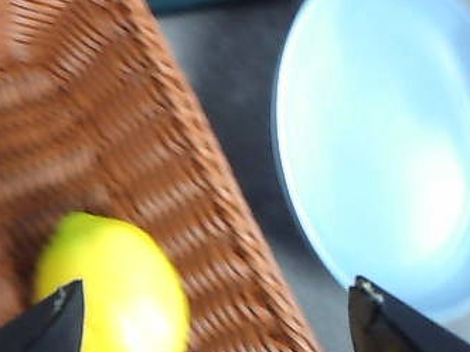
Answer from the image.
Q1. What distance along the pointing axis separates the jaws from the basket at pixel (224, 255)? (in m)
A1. roughly 0.149 meters

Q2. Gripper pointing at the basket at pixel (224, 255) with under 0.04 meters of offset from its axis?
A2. no

